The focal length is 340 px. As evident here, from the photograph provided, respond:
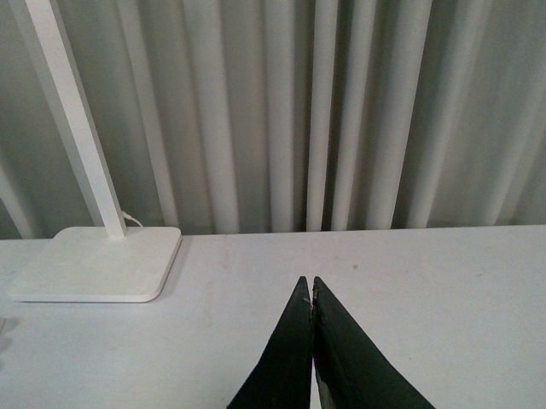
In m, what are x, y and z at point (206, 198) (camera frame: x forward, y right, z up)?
(0.643, -0.126, 0.018)

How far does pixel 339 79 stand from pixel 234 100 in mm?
166

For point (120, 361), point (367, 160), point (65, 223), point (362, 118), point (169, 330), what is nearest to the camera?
point (120, 361)

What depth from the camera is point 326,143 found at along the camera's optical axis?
54.6 centimetres

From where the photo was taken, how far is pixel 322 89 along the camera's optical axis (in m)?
0.500

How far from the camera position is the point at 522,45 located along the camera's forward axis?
0.498m

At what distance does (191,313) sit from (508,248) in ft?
1.705

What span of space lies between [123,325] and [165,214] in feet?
0.772

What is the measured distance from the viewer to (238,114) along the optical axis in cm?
54.8

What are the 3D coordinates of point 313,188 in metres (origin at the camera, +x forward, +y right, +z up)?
(0.585, 0.069, 0.034)

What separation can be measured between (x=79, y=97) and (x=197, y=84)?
0.537 ft

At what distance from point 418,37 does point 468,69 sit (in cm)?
10.6

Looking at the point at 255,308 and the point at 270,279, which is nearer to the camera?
the point at 255,308

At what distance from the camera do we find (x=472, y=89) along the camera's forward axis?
0.536 meters

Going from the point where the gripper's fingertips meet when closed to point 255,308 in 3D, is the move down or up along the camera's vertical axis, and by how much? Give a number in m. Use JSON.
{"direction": "down", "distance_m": 0.111}

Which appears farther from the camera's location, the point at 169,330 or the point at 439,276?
the point at 439,276

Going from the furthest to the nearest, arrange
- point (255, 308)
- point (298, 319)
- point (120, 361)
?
point (255, 308), point (120, 361), point (298, 319)

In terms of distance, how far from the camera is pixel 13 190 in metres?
0.601

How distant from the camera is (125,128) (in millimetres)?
566

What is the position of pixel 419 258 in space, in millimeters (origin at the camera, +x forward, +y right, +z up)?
(544, 234, -80)

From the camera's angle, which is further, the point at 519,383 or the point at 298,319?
the point at 519,383

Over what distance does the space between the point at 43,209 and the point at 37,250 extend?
103mm

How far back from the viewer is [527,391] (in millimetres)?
345

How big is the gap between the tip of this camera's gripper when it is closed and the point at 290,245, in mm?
488

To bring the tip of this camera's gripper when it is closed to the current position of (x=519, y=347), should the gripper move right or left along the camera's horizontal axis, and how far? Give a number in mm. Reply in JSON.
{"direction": "right", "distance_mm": 280}

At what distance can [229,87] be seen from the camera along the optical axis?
518mm

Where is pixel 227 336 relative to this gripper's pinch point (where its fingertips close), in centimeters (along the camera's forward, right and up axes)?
(31.3, -6.4, -13.3)
